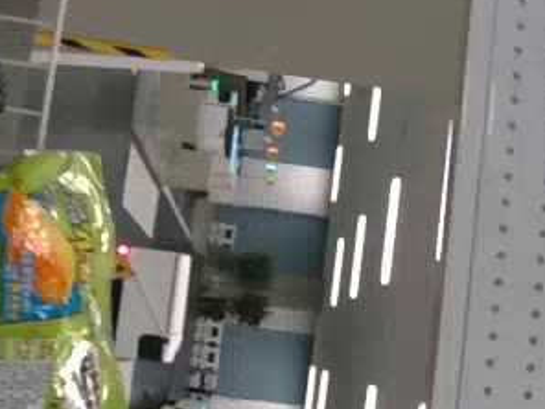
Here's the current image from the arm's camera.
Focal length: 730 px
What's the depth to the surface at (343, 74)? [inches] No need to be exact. 85
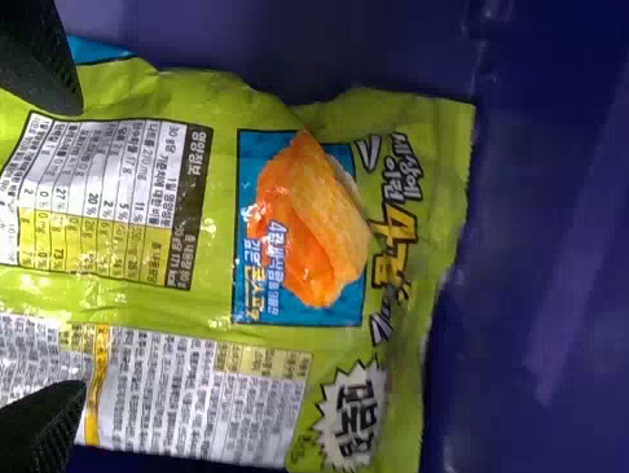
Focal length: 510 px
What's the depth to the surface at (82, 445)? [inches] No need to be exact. 7
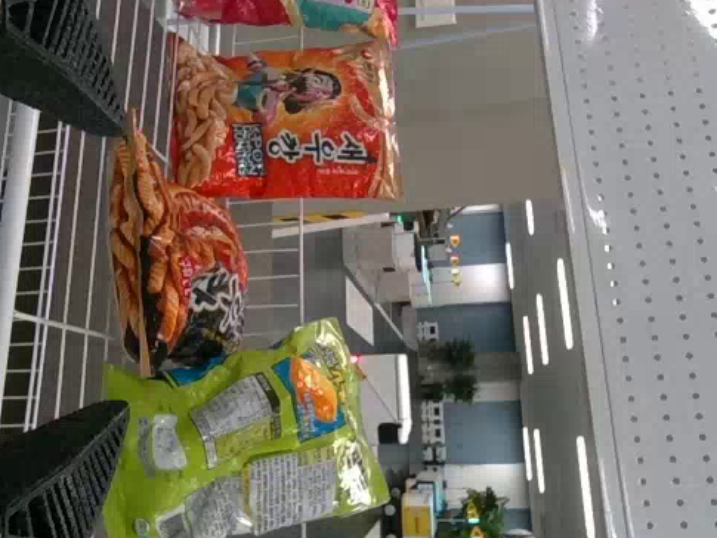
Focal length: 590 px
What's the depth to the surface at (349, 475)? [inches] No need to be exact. 18
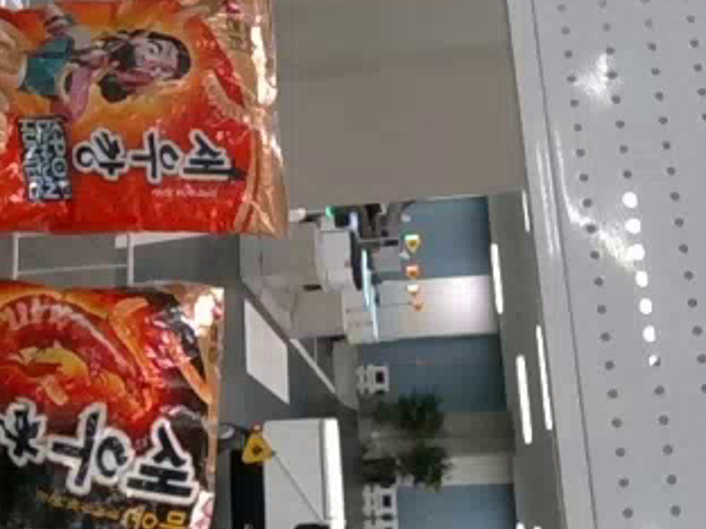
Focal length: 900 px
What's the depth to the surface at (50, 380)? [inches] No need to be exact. 17
